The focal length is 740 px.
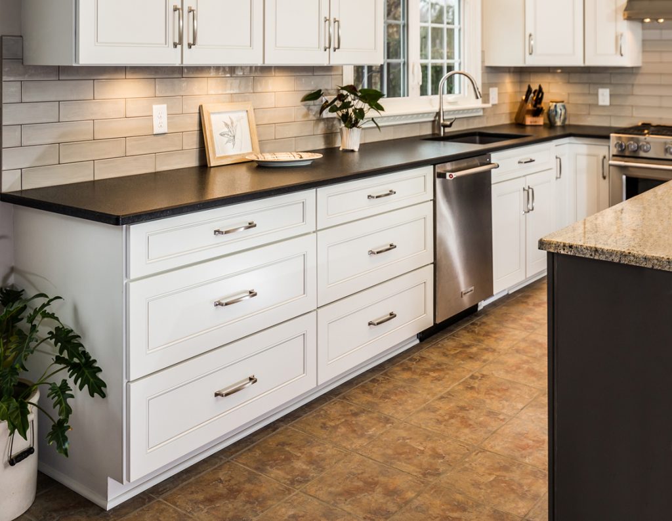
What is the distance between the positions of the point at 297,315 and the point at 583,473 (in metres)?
1.30

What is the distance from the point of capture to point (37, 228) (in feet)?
8.00

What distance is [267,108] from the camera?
3469mm

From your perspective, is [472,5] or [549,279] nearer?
[549,279]

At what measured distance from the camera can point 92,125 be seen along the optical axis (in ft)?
8.98

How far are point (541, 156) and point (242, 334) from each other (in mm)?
2744

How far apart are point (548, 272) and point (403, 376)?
158 centimetres

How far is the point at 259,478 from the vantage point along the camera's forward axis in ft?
8.25

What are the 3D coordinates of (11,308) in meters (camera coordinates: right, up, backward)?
(-1.04, -0.15, -2.35)

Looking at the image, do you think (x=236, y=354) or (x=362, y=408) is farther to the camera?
(x=362, y=408)

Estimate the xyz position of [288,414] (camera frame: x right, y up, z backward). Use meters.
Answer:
(-0.19, -0.63, -3.00)

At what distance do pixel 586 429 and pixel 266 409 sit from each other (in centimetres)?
130

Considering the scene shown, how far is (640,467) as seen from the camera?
1.75 meters

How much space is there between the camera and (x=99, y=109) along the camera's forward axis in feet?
9.04

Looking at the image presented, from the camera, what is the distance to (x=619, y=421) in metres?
1.77

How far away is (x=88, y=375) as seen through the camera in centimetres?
223

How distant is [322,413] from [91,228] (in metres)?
1.25

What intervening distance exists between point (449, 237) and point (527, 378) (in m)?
0.83

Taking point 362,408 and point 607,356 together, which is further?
point 362,408

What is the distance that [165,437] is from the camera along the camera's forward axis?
2385 mm

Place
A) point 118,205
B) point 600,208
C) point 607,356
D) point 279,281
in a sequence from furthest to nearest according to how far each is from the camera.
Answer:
1. point 600,208
2. point 279,281
3. point 118,205
4. point 607,356

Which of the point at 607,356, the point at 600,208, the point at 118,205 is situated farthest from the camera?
the point at 600,208

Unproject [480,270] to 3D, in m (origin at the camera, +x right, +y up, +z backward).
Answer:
(0.80, -0.06, -4.07)
